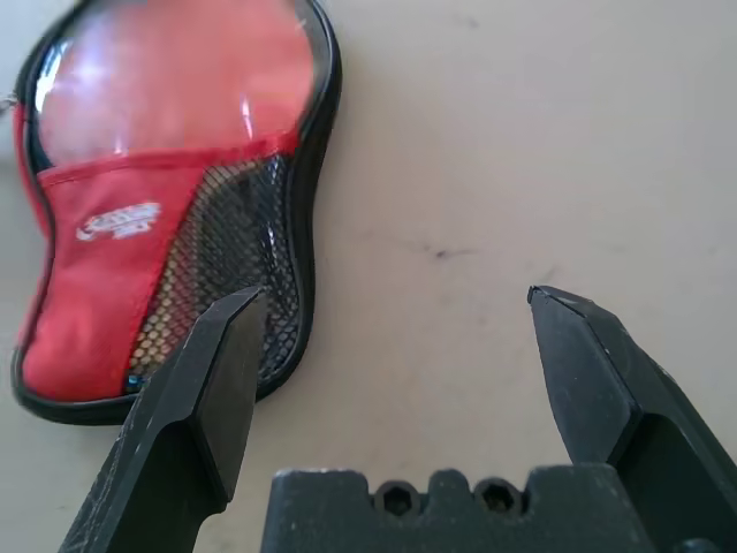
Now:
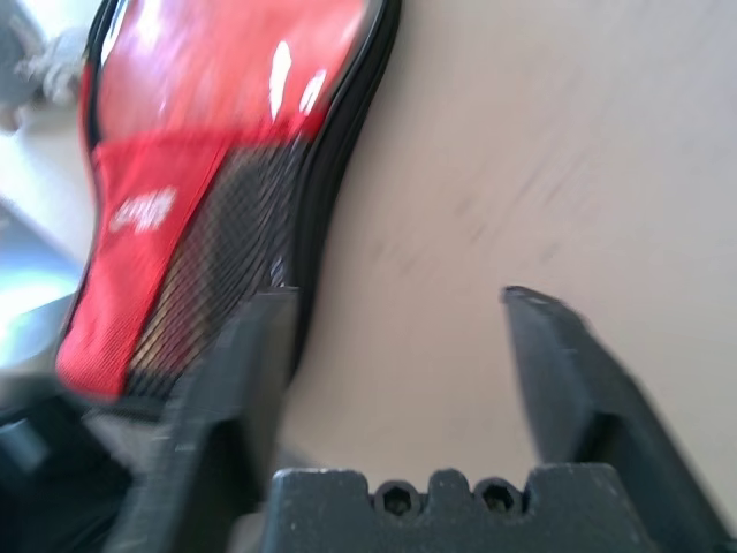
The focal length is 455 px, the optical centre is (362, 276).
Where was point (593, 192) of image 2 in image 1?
hidden
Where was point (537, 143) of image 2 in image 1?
[372, 433]
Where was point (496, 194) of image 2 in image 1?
hidden
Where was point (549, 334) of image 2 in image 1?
on the gripper
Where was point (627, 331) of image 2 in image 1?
out of view
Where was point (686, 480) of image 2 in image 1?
on the gripper
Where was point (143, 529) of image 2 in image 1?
on the gripper
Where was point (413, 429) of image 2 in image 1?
out of view
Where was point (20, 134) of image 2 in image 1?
out of view
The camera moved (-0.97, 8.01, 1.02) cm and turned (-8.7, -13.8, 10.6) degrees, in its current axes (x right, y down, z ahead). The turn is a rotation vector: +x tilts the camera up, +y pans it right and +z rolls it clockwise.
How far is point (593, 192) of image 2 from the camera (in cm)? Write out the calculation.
Same point in image 1: hidden, so can't triangulate
Estimated depth ≈ 15.9 cm
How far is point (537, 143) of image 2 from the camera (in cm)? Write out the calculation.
Same point in image 1: (372, 433)
Lens distortion: small
With the camera's turn undone = (372, 433) rotated by (8.7, 13.8, -10.6) degrees = (504, 349)
Disparity in y = 349 − 143 = 206 px
Pixels from centre = 349 − 276 = 73 px
Depth = (focal length × move down − pixels from centre × move ahead) / disparity = (455 × 8.01 − 73 × 1.02) / 206 = (3644.55 − 74.46) / 206 = 3570.09 / 206 = 17.3 cm
